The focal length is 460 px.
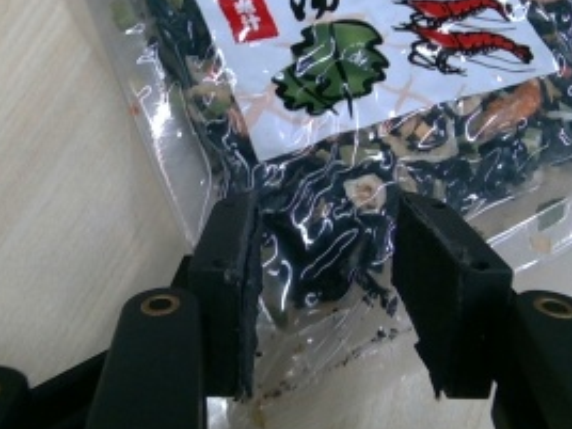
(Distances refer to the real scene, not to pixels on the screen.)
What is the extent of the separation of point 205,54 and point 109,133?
0.036 metres

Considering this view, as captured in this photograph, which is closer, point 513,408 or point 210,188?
point 513,408

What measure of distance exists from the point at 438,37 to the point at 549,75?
36 mm

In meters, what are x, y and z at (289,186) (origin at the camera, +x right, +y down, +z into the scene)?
(0.001, -0.007, 0.118)

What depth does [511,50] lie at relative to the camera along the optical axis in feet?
0.454

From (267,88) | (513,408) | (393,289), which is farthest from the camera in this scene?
(267,88)

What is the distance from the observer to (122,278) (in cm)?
12.1

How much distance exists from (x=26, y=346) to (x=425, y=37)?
13.6 cm

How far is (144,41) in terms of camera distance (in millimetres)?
126

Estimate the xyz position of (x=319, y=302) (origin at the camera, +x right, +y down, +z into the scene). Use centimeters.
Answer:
(0.8, 2.1, 11.2)

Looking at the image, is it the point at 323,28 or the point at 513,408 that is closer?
the point at 513,408

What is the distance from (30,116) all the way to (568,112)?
157mm

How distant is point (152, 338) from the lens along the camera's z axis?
0.196ft

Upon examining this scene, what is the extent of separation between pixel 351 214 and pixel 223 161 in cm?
3.5

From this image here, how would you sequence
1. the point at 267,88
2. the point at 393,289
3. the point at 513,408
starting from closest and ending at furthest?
the point at 513,408 < the point at 393,289 < the point at 267,88

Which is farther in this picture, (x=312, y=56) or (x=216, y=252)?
(x=312, y=56)

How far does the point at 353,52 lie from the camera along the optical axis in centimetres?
12.9

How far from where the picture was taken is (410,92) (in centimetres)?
12.8

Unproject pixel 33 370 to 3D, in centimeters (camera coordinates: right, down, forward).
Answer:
(-6.1, 3.8, 11.2)

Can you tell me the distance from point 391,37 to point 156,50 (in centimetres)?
6.6

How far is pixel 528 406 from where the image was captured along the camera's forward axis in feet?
0.204

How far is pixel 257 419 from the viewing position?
11.5 centimetres

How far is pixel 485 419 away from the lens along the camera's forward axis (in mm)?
122
